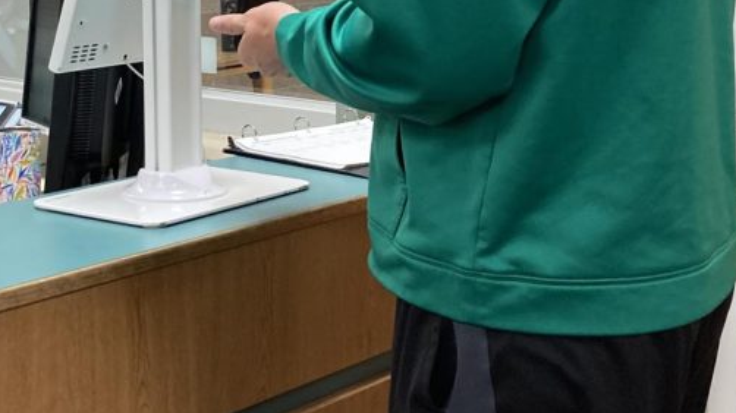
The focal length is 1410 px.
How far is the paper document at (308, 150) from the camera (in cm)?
194.7
